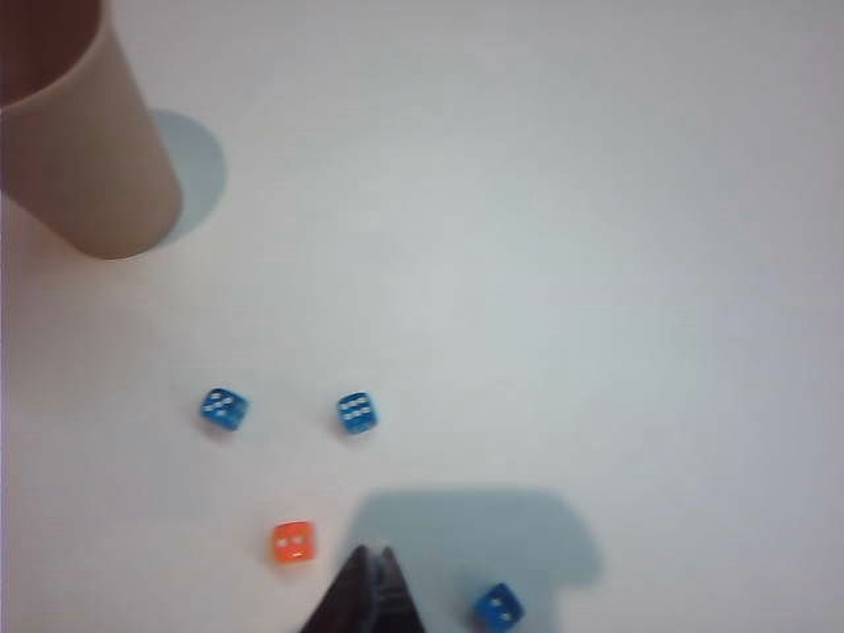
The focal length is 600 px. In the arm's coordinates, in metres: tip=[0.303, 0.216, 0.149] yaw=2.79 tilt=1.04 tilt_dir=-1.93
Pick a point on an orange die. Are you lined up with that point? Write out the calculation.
Orange die: at (292, 541)
Where the gripper would land, going straight down: (397, 594)
Gap right in the image ≈ -0.035 m
Gap up in the image ≈ 0.014 m
Image right, in the arm's axes = (cos(yaw), sin(yaw)) = (cos(2.79), sin(2.79)) = (-0.939, 0.344)
Image up, in the arm's axes = (-sin(yaw), cos(yaw)) = (-0.344, -0.939)
Move = gap right * image right + gap up * image up = -0.035 * (-0.939, 0.344) + 0.014 * (-0.344, -0.939) = (0.028, -0.025) m
New position = tip + move = (0.303, 0.216) + (0.028, -0.025) = (0.331, 0.191) m
Length of the move = sqrt(0.028^2 + (-0.025)^2) = 0.038 m
Lined up (within 0.02 m)? 0.038 >= 0.02, so no
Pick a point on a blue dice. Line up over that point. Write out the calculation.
Blue dice: at (224, 408)
Where the gripper would land, going straight down: (397, 594)
Gap right in the image ≈ -0.064 m
Gap up in the image ≈ 0.059 m
Image right, in the arm's axes = (cos(yaw), sin(yaw)) = (cos(2.79), sin(2.79)) = (-0.939, 0.344)
Image up, in the arm's axes = (-sin(yaw), cos(yaw)) = (-0.344, -0.939)
Move = gap right * image right + gap up * image up = -0.064 * (-0.939, 0.344) + 0.059 * (-0.344, -0.939) = (0.040, -0.077) m
New position = tip + move = (0.303, 0.216) + (0.040, -0.077) = (0.343, 0.139) m
Length of the move = sqrt(0.040^2 + (-0.077)^2) = 0.087 m
Lined up before moving (within 0.02 m)? 0.087 >= 0.02, so no
